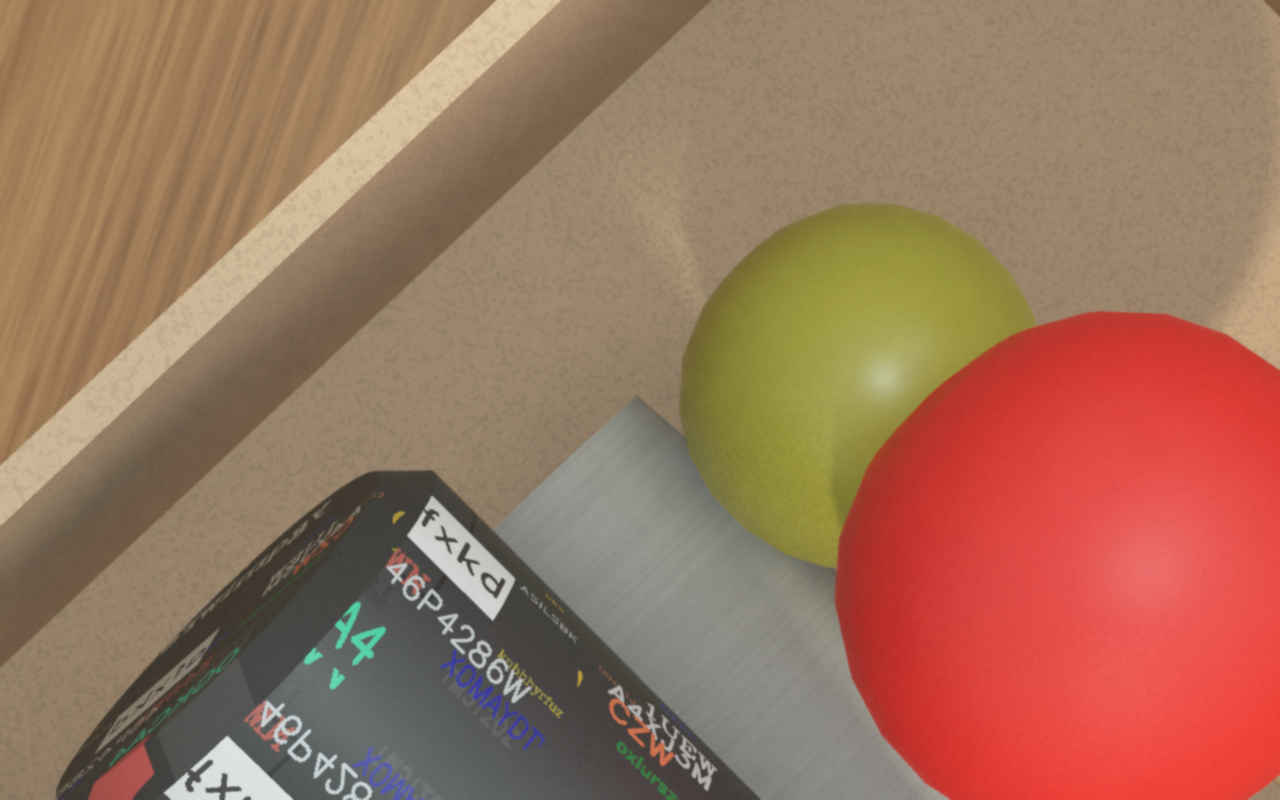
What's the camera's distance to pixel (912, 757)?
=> 0.468 m.
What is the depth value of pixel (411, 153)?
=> 0.436 m.
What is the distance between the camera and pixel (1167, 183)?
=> 0.592 m.
